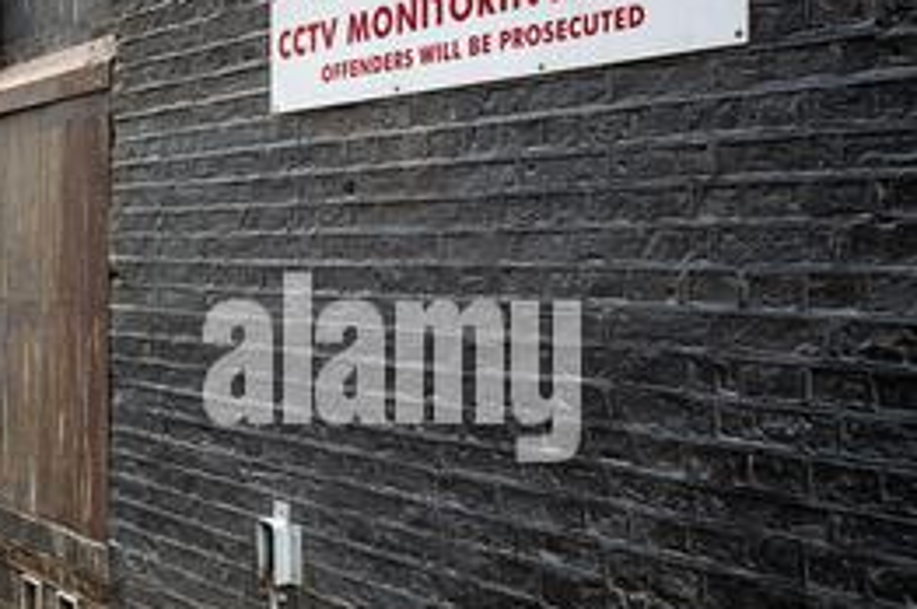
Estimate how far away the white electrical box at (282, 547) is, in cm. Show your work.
Endpoints: (278, 502), (280, 593)
Real size ≈ 29.8 cm
Size in the image = sqrt((280 - 278)^2 + (593 - 502)^2) = 91 px
Focal length ≈ 1520 px
Depth = focal length * real size / size in the image = 1520 * 29.8 / 91 = 497.8 cm
